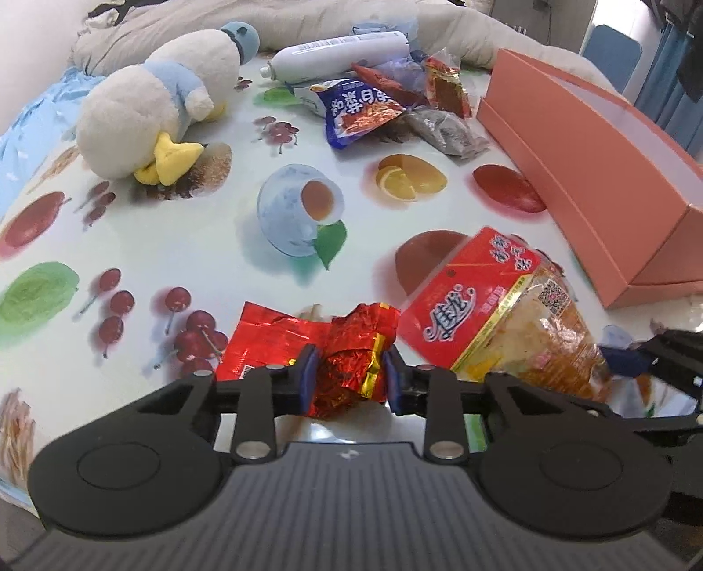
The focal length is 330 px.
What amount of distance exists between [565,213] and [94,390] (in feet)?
1.289

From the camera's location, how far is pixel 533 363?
0.158 metres

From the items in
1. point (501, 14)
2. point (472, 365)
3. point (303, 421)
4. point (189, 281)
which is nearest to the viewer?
point (303, 421)

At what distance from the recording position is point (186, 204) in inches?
9.51

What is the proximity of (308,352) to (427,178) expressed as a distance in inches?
8.95

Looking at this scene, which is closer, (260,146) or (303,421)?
(303,421)

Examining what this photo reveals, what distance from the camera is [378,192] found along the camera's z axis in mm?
274

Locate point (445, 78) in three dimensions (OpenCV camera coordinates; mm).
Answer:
(124, -260, 364)

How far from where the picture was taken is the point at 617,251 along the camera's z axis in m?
0.204

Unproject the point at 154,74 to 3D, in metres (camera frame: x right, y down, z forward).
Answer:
(-0.166, -0.170, 0.202)

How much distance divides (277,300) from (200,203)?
0.120 meters

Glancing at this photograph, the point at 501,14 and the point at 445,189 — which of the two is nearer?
the point at 445,189

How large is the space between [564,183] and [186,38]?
417mm

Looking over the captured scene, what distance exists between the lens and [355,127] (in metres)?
0.316

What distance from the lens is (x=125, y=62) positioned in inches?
17.77

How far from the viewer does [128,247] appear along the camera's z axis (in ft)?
0.672

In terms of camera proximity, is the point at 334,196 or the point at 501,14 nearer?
the point at 334,196

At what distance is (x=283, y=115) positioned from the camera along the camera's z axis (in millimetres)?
348

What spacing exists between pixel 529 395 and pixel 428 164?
10.90 inches

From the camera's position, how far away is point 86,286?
17.4cm

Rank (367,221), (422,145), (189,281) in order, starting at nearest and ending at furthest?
(189,281) < (367,221) < (422,145)

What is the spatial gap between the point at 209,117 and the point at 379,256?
0.268 meters

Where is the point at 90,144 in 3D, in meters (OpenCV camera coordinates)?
(-0.213, -0.108, 0.189)
